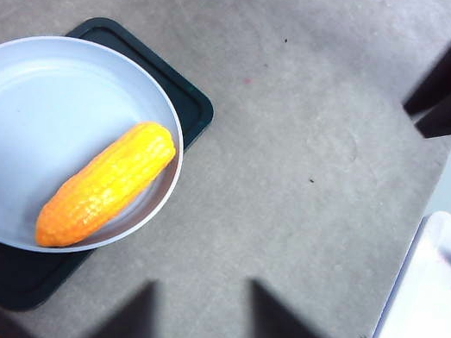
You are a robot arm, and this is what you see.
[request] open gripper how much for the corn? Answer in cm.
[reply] approximately 4.6 cm
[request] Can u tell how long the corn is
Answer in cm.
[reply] approximately 13.7 cm
